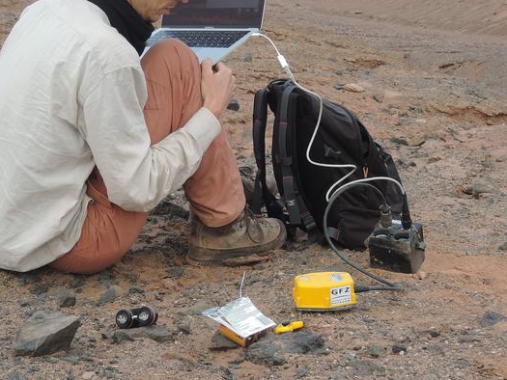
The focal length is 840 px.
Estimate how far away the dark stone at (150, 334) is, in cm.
289.5
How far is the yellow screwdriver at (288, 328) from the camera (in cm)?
292.8
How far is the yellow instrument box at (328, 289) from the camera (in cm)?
306.6
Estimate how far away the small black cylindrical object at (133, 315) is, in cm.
292.6
